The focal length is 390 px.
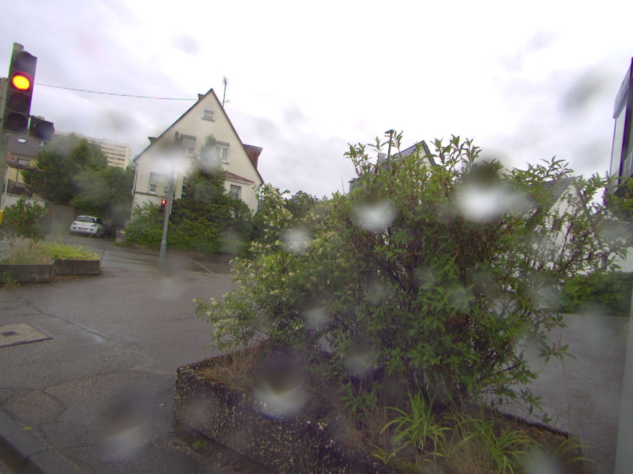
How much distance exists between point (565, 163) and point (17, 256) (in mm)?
8301

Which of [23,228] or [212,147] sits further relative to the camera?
[212,147]

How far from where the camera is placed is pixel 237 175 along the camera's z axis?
28345 millimetres

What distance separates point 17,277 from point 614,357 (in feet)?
32.7

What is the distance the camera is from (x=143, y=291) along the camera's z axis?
7.72 metres

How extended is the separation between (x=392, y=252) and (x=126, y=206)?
31.7 meters

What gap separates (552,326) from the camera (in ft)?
6.55

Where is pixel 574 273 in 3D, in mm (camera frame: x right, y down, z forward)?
(1456, 197, 2143)

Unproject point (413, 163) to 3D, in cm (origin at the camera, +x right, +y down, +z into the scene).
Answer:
(62, -45, 248)

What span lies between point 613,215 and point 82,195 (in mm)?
35899

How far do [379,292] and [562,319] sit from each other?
1133 mm

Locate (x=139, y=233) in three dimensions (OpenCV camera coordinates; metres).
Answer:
(-10.52, -0.18, 23.75)

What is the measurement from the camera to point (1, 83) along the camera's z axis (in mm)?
5723

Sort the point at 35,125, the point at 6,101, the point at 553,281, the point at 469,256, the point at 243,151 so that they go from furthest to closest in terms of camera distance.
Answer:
the point at 243,151 > the point at 35,125 > the point at 6,101 > the point at 553,281 > the point at 469,256

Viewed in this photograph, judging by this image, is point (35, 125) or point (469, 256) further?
point (35, 125)

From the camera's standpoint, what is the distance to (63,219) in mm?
38716

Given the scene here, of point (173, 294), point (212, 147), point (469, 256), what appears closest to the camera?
point (469, 256)

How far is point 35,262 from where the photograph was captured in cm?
727

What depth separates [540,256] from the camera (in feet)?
8.08

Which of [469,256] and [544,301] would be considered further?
[544,301]

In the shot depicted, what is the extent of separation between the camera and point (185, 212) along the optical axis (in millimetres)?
24643

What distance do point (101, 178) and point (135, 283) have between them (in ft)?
87.1

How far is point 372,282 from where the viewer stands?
2607mm
